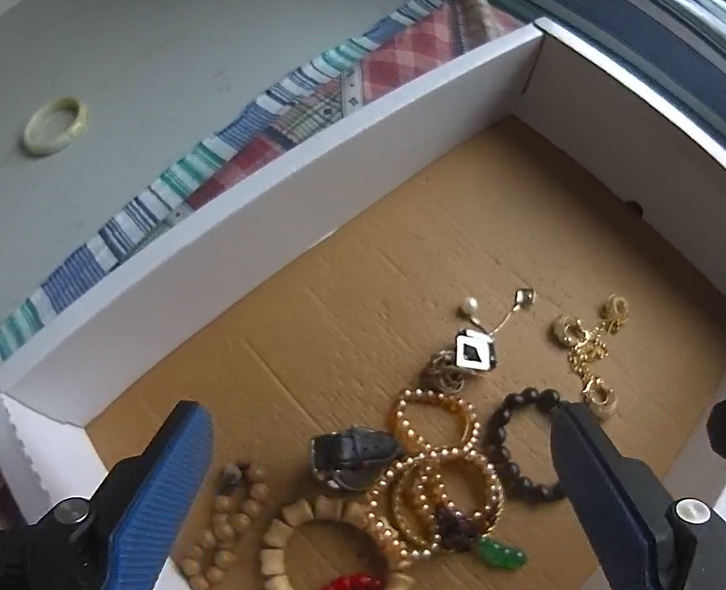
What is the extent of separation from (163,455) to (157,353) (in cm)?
22.8

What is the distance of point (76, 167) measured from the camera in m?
0.397

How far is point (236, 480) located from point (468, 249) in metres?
0.224

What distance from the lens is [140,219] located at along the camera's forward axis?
371 mm

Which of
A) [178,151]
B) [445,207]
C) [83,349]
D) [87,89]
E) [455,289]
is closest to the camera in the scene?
[83,349]

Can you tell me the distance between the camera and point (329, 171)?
0.292m

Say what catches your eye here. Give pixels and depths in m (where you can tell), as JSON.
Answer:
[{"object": "pale green ring", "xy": [56, 125]}, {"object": "gold bead necklace", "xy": [436, 484]}, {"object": "wooden bead bracelet", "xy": [337, 585]}, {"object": "black bead bracelet", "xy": [525, 452]}, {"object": "checked cloth", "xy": [303, 121], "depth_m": 0.395}, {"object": "dark watch", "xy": [351, 456], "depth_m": 0.228}]

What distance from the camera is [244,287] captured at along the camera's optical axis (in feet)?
1.064

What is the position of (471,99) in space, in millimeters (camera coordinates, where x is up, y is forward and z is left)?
(148, 352, -82)

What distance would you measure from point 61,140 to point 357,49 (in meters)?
0.312

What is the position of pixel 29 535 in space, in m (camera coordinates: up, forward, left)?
(-0.044, 0.067, 0.060)

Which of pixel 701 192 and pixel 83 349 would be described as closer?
pixel 83 349

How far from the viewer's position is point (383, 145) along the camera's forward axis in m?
0.315

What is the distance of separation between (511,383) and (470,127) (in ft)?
0.696

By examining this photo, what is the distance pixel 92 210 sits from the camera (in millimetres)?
376

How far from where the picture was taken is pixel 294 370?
0.313 metres

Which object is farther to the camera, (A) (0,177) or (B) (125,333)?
(A) (0,177)

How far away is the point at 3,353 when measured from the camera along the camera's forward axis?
31.6 cm
